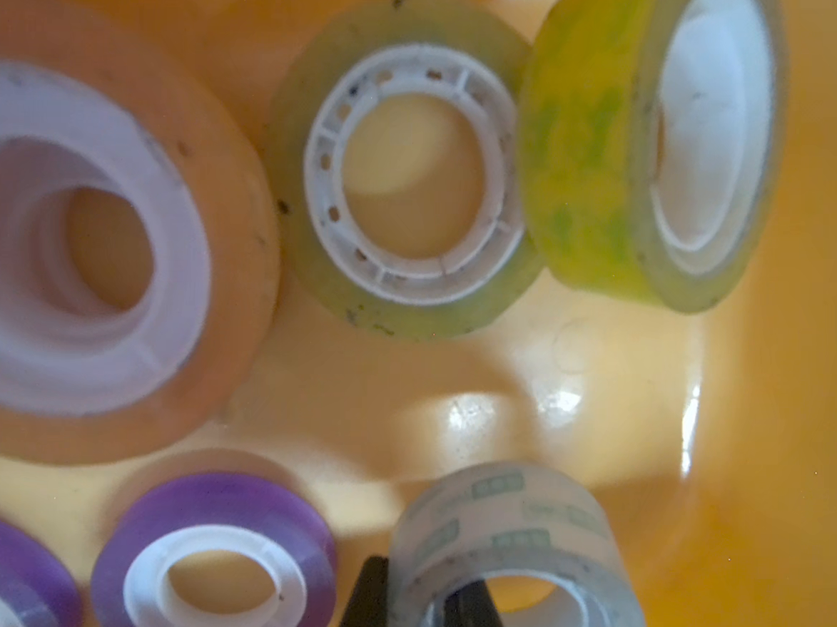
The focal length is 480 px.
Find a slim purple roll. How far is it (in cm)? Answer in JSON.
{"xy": [238, 513], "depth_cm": 10.4}
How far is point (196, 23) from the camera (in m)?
0.078
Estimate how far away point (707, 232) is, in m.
0.073
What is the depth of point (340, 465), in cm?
11.2
